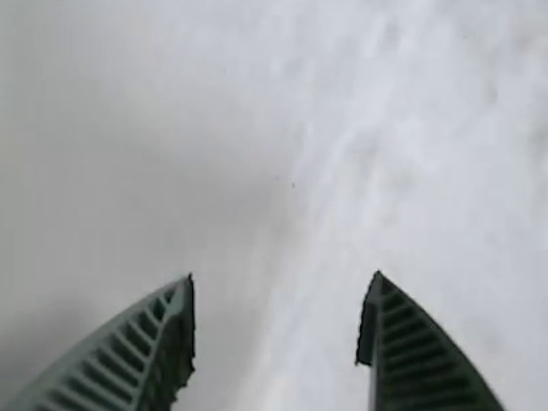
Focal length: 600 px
Operator: Quick check: how far is the surface at (360, 48) from the surface at (298, 226)? Measure in inches.
Robot: 1.9 inches
Operator: What distance separates the surface at (184, 120) from the camera? Measure in inches.
Robot: 6.4 inches
Operator: Need depth of the surface at (390, 176) from the camera. Measure in inches.
Robot: 6.2 inches
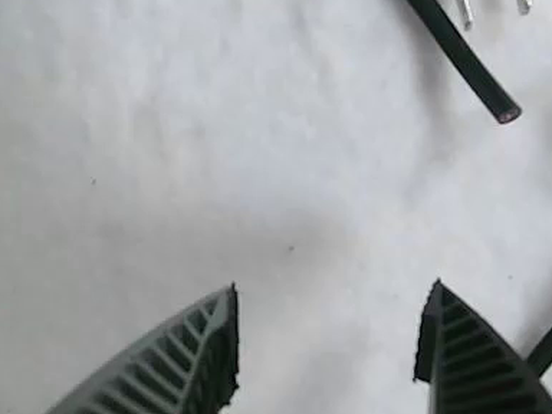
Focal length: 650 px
Operator: Quick check: how far is the surface at (541, 357) from the surface at (122, 88)? Measure in inches.
Robot: 4.5 inches
Operator: What distance separates the surface at (541, 357) from the camera? Measure in inches.
Robot: 5.5 inches
Operator: Need depth of the surface at (23, 183) from the camera. Measure in inches.
Robot: 6.5 inches
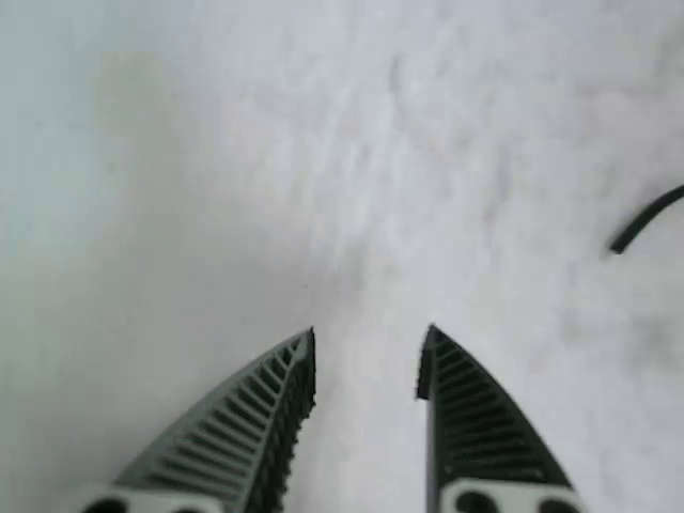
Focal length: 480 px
Operator: Quick check: how far is the surface at (585, 122) from the surface at (77, 193)? Measure in inches.
Robot: 6.8 inches
Operator: What distance separates the surface at (332, 181) from the camera? Measure in inches.
Robot: 6.3 inches
Operator: Need depth of the surface at (77, 193) from the camera. Measure in inches.
Robot: 6.9 inches
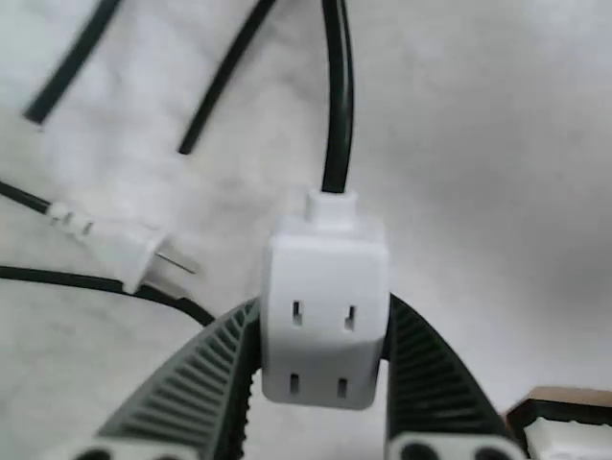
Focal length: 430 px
Operator: Quick check: how far is the surface at (103, 62) from the surface at (607, 318)? Measure in inches.
Robot: 8.5 inches
Operator: What distance separates the surface at (103, 62) from the camera? Measure in inches.
Robot: 5.5 inches
Operator: Need depth of the surface at (606, 373) from the camera. Measure in inches.
Robot: 7.6 inches
